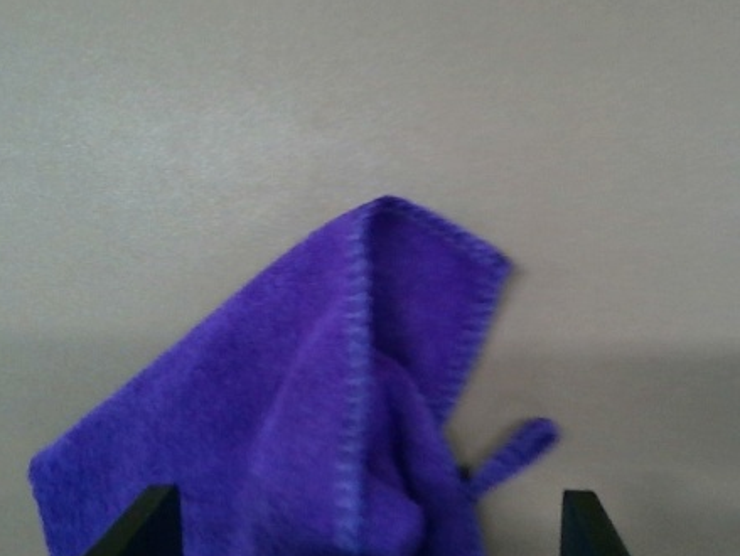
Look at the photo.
What depth does the camera see pixel (96, 211) at in inches? Format: JSON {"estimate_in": 8}
Looking at this photo, what's the depth of pixel (145, 26) in inches? Format: JSON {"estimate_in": 8}
Give me the range from the camera to pixel (78, 418). Use inches. Format: JSON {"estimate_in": 8}
Measure how far pixel (4, 39) and pixel (78, 418) are from each other. Use inches. Format: JSON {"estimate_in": 5}
what depth is pixel (548, 393) at
Use inches. Format: JSON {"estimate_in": 7}
Could you estimate how far pixel (358, 100) is from the camera in inches? Format: JSON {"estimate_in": 8}
What is the distance between the camera and pixel (4, 39) in inches? Format: JSON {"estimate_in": 8}
